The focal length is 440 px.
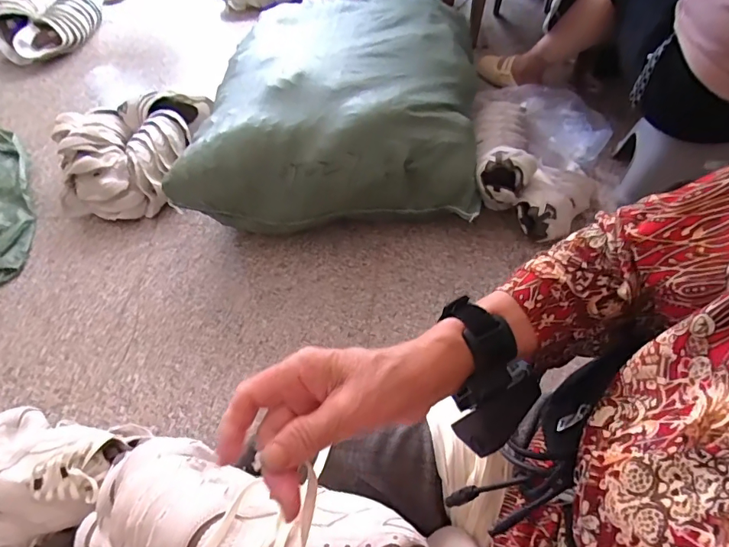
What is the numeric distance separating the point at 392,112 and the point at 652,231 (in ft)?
2.692

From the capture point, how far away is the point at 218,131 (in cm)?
104.0

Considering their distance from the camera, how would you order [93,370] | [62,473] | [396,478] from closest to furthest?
[396,478]
[62,473]
[93,370]

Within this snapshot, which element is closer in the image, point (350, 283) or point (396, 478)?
point (396, 478)

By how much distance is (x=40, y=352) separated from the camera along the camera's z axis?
1.040 metres

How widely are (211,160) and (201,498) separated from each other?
0.814 meters

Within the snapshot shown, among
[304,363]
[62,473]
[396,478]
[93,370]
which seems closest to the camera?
[304,363]

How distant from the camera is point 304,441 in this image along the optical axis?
26.1 cm

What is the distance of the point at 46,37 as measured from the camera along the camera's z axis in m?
1.849

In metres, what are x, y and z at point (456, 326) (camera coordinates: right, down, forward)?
(0.063, 0.036, 0.299)

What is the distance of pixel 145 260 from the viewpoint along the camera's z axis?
118.4cm

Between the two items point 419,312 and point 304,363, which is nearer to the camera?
point 304,363

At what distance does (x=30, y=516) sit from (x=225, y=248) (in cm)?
71.7

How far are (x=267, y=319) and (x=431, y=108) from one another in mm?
649

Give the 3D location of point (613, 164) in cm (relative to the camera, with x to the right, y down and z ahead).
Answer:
(70.9, -30.9, 125.2)

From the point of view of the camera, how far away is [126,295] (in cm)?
112.3

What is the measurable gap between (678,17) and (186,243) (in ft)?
4.035

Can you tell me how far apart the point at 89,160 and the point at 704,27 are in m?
1.480

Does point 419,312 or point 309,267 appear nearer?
point 419,312

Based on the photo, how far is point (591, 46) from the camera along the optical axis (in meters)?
1.364

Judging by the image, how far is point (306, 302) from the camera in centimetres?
107.4

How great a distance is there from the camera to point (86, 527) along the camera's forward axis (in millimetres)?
449

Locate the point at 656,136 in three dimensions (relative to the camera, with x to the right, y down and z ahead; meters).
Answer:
(0.681, -0.320, 1.028)
